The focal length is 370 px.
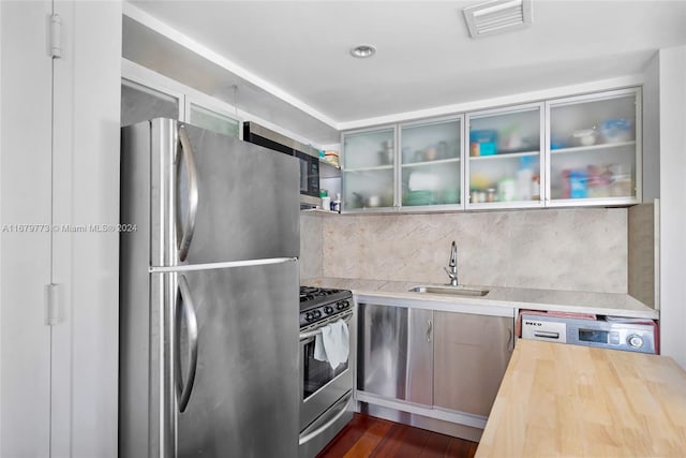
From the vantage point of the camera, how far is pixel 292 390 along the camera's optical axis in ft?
5.98

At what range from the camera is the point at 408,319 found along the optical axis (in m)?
2.52

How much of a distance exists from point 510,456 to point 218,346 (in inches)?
40.9

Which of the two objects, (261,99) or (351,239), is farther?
(351,239)

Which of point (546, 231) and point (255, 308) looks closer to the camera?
point (255, 308)

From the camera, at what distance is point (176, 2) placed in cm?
153

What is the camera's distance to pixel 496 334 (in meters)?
2.27

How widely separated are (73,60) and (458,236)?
263 centimetres

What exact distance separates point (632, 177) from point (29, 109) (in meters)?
2.90

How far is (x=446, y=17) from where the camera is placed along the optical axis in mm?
1641

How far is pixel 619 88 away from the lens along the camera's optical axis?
2.28 metres

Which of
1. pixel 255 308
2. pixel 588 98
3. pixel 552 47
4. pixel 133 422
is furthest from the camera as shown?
pixel 588 98

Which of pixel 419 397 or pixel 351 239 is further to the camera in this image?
pixel 351 239

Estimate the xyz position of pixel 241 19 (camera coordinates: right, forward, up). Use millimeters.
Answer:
(-458, 1664, 946)

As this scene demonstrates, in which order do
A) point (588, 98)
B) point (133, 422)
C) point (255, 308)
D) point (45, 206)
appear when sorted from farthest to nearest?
point (588, 98), point (255, 308), point (133, 422), point (45, 206)

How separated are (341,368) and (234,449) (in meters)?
1.10

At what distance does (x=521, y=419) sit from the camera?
2.93ft

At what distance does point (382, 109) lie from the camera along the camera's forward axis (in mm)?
2846

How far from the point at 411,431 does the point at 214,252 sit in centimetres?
195

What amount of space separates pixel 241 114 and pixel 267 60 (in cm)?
55

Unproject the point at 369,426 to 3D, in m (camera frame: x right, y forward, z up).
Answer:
(0.18, 2.56, -1.37)

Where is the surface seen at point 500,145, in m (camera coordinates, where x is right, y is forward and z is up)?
(1.11, 2.60, 0.59)

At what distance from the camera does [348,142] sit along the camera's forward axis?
3176 mm
